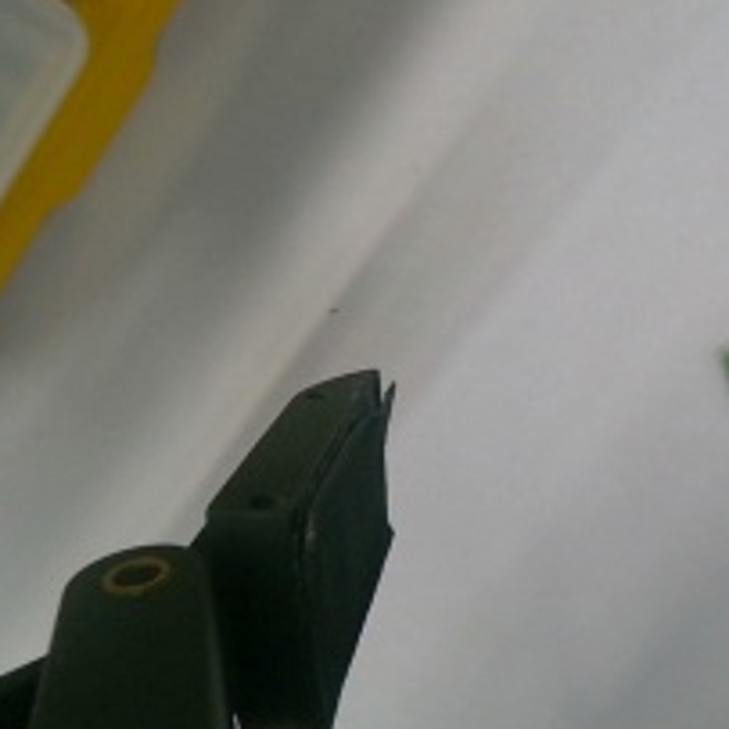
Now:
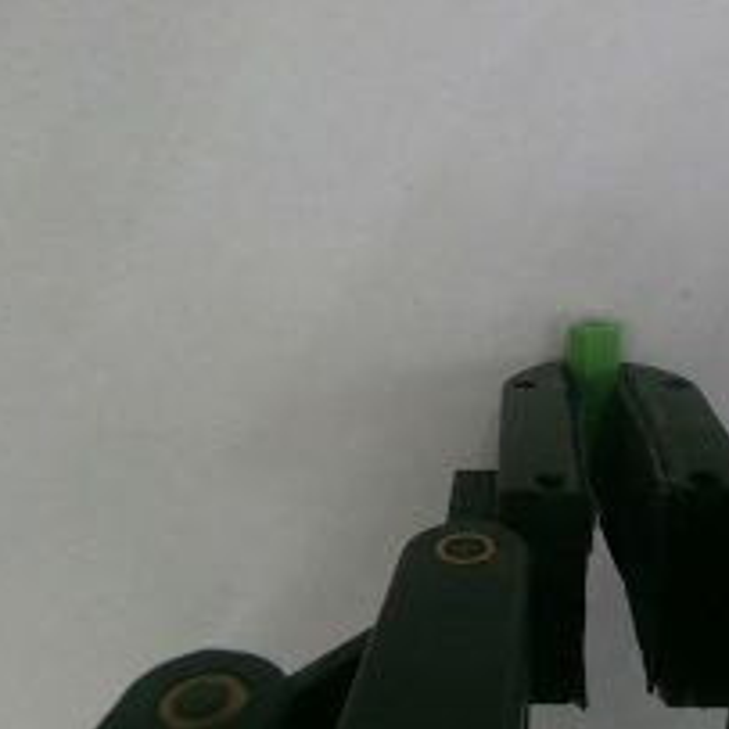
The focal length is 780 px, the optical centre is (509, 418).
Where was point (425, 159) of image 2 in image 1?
[701, 315]
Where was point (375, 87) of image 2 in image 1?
[682, 287]
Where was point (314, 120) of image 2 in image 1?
[657, 299]
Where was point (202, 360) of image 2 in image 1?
[602, 395]
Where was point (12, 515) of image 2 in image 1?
[512, 460]
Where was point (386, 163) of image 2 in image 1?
[685, 316]
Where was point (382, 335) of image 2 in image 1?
[679, 386]
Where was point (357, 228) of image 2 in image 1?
[671, 342]
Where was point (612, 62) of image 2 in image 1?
out of view
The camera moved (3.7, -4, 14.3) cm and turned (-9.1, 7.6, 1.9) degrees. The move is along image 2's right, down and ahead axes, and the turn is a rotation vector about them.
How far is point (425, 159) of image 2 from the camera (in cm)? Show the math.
In image 1: (701, 315)
Lens distortion: small
Without the rotation = (701, 315) rotated by (9.1, -7.6, -1.9) degrees = (593, 184)
Disparity in x = 593 - 425 = 168 px
Pixels from centre = 593 - 509 = 84 px
Depth = (focal length * move right - pixels from centre * move ahead) / disparity = (780 * 3.7 - 84 * 14.3) / 168 = (2886 - 1201.2) / 168 = 1684.8 / 168 = 10.0 cm
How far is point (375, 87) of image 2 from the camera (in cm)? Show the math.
In image 1: (682, 287)
Lens distortion: small
Without the rotation = (682, 287) rotated by (9.1, -7.6, -1.9) degrees = (574, 155)
Disparity in x = 574 - 375 = 199 px
Pixels from centre = 574 - 509 = 65 px
Depth = (focal length * move right - pixels from centre * move ahead) / disparity = (780 * 3.7 - 65 * 14.3) / 199 = (2886 - 929.5) / 199 = 1956.5 / 199 = 9.8 cm
